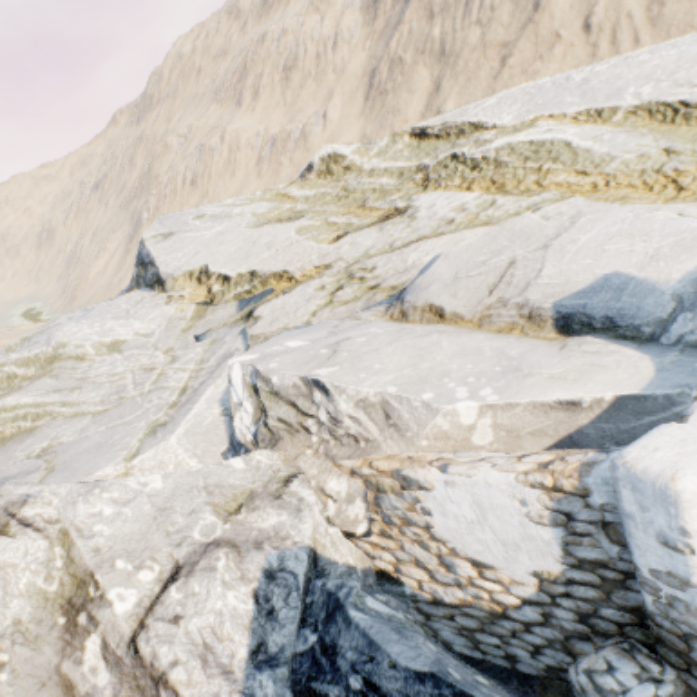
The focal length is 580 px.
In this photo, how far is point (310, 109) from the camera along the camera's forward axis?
70.3 m

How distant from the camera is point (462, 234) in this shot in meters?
12.3

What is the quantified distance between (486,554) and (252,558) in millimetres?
2514

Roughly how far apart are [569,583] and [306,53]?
272ft

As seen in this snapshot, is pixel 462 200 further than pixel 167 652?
Yes

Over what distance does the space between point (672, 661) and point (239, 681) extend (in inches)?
153

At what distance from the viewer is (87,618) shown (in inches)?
210

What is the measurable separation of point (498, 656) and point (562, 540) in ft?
7.96

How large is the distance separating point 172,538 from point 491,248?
6508 mm

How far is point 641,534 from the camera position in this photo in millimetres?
4840

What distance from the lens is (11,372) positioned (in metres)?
13.8

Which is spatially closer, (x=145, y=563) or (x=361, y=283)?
(x=145, y=563)

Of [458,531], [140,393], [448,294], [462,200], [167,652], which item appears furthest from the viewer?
[462,200]

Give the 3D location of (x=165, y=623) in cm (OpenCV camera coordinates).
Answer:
(-176, 265, 513)

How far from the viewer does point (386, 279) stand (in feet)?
39.2

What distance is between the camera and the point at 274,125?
73.2m

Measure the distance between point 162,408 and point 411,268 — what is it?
18.3 feet

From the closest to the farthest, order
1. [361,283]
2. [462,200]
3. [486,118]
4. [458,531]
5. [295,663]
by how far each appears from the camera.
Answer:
[295,663] → [458,531] → [361,283] → [462,200] → [486,118]

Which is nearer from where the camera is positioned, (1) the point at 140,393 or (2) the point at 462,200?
(1) the point at 140,393

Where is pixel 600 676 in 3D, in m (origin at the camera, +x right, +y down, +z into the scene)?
(2.26, 2.98, 5.26)

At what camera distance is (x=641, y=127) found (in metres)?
13.6

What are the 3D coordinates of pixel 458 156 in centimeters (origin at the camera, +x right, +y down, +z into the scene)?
(244, -435, 1463)

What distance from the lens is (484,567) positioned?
637cm
